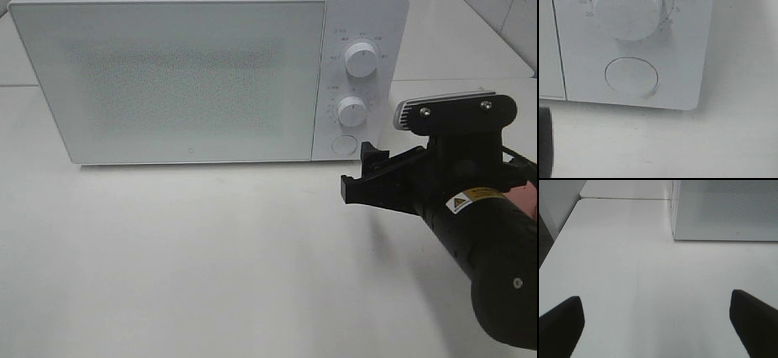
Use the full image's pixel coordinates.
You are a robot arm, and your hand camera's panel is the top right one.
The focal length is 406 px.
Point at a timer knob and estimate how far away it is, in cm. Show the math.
Position in the image: (627, 5)
Endpoints: (594, 8), (662, 2)
Span in the image = √((662 - 594)² + (8 - 2)²) = 68 px
Real span ≈ 3.7 cm
Distance from the camera = focal length × real span / span in the image = 406 × 3.7 / 68 = 22.1 cm
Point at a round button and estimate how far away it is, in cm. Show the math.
Position in the image: (632, 76)
Endpoints: (605, 72), (657, 80)
Span in the image = √((657 - 605)² + (80 - 72)²) = 53 px
Real span ≈ 3.5 cm
Distance from the camera = focal length × real span / span in the image = 406 × 3.5 / 53 = 26.8 cm
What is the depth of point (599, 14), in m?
0.222
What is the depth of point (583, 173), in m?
0.266
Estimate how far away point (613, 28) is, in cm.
22.7
